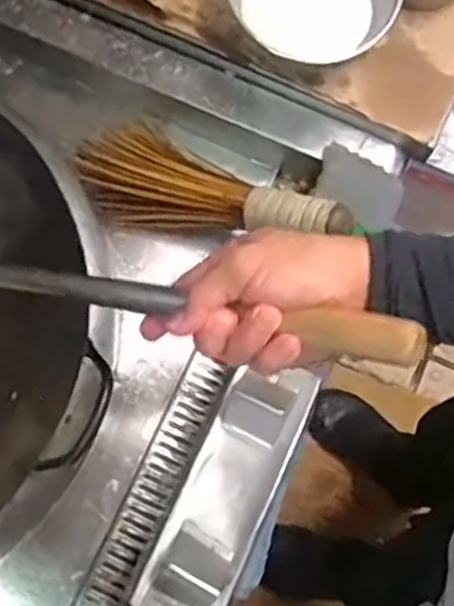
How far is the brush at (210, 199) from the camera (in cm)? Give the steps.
Edge pixels: (99, 133), (344, 234)
Real size across the view ≈ 26.9 cm
Size in pixels = sqrt((344 - 99)^2 + (234 - 133)^2) = 265 px
Focal length ≈ 740 px
Distance from the camera = focal length * real size / size in pixels = 740 * 26.9 / 265 = 75.1 cm
